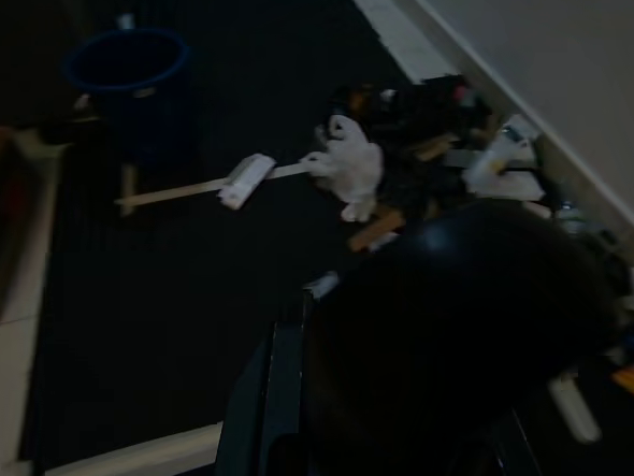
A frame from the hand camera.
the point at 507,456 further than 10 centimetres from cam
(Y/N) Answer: N.
